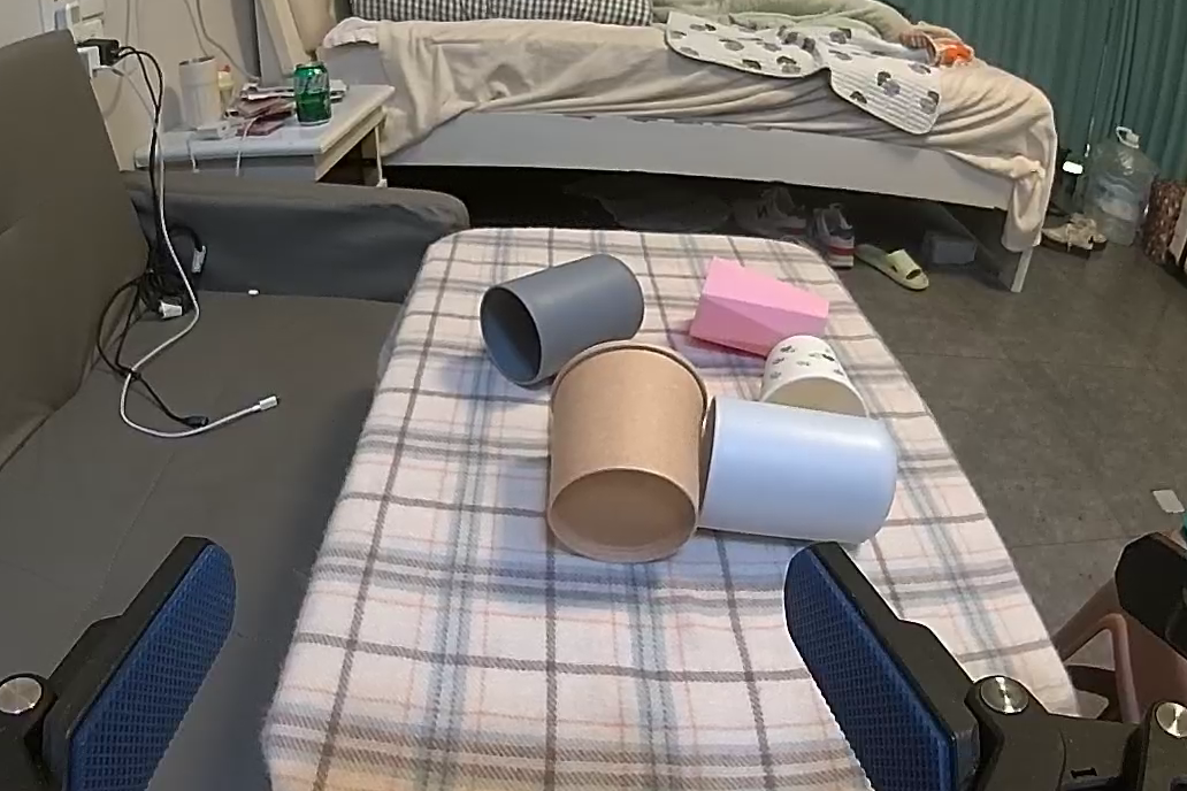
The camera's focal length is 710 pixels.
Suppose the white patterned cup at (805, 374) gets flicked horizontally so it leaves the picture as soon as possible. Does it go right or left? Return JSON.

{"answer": "right"}

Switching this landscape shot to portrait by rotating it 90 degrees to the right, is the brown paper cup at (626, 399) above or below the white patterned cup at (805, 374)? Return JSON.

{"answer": "above"}

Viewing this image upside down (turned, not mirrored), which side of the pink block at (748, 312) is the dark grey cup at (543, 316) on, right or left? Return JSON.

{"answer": "right"}

